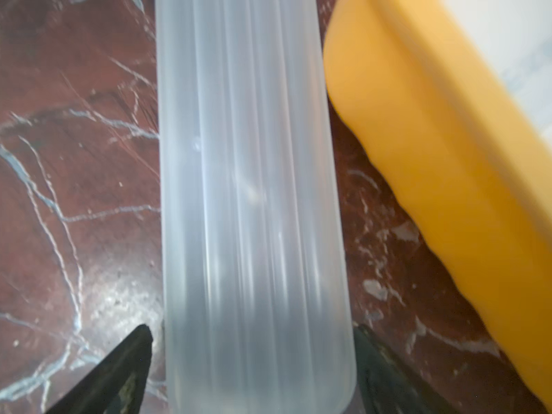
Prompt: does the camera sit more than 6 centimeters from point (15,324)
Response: yep

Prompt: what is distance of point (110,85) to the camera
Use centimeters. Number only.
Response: 11.0

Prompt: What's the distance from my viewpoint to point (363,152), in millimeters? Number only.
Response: 125

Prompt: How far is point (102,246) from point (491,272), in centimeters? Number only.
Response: 15.5

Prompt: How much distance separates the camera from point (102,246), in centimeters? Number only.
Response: 10.3

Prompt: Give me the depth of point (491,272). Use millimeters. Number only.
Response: 86

